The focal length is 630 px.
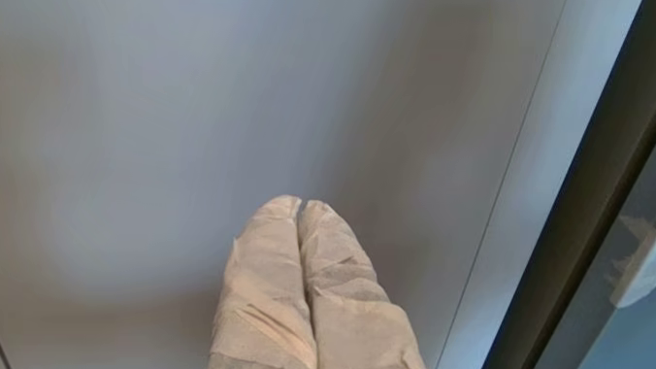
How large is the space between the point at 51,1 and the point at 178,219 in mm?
182

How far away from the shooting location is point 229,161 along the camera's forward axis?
0.45 m

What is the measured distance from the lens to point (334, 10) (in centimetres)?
41.2

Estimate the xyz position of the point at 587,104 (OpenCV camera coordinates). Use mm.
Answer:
(205, -62, 551)

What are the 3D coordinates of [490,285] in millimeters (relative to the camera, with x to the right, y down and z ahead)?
(164, 104, 670)

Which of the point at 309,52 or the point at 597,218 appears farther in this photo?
the point at 597,218

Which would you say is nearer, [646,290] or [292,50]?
[292,50]

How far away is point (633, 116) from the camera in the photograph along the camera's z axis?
1.873ft

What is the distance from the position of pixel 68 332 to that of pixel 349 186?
0.861 ft

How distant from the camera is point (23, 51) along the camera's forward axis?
35.2cm

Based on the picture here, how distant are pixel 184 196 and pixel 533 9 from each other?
0.27 m

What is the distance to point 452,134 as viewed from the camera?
1.692ft

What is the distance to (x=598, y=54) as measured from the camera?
0.52m

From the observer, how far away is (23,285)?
452 mm

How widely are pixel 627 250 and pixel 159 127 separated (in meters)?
0.43

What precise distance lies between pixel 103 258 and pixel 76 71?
15.6 cm

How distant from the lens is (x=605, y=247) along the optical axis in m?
0.62

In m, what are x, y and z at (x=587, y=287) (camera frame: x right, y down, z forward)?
(0.252, 0.103, 0.654)

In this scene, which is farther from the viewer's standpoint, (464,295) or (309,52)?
(464,295)

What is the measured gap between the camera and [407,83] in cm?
46.8

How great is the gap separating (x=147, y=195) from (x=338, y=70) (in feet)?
0.52
